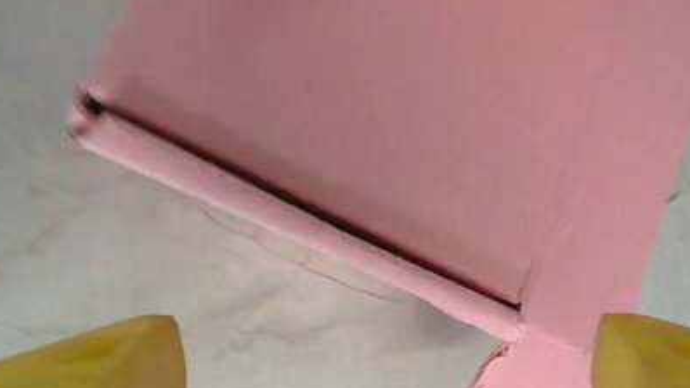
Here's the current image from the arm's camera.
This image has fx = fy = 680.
Query: Are you pointing at the paper box at pixel (x=416, y=40) closely enough that the miss is under 0.036 m?
Result: yes
Query: how far do I still have to push forward to be even with the paper box at pixel (x=416, y=40)
Use meters.
Result: 0.064 m
